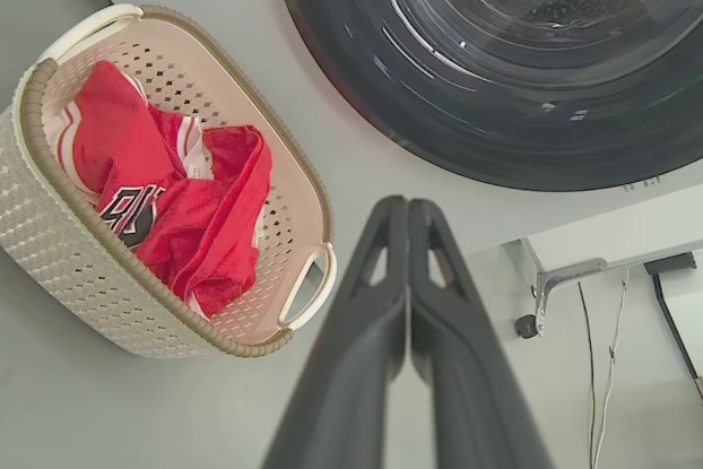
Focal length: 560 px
**What's the camera depth reading for the basket at (32, 208) in cm? Round it. Digits only.**
36

**Does a 60 centimeters opening suffice to grasp the basket at (32, 208) across its width? Reply YES or NO.**
YES.

